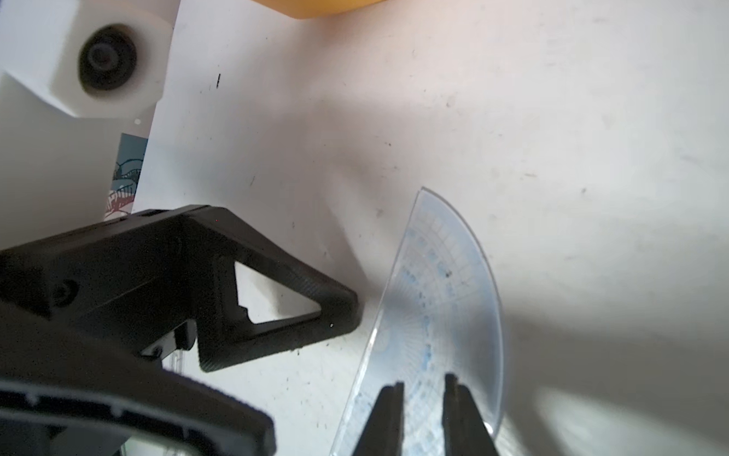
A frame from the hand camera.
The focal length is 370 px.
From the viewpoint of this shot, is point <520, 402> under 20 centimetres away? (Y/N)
Y
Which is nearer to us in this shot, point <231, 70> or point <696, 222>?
point <696, 222>
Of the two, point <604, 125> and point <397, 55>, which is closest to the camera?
point <604, 125>
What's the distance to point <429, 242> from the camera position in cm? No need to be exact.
12 centimetres
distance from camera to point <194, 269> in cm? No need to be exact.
16 centimetres
